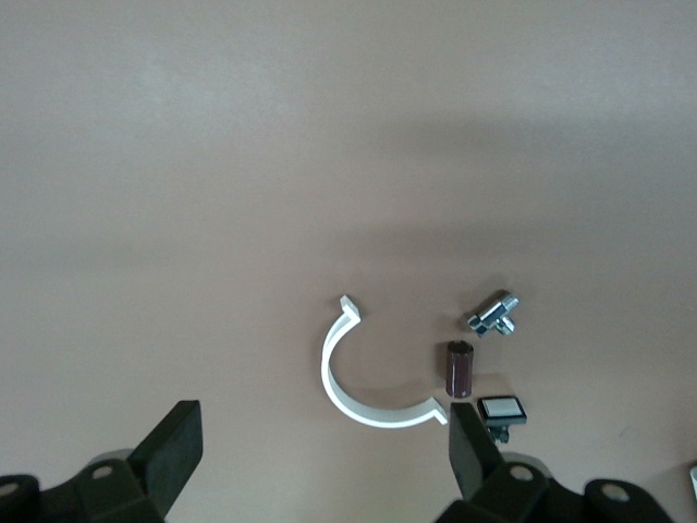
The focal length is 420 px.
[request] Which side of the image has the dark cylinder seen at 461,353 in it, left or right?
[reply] right
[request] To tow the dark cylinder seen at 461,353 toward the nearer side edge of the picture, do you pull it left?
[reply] no
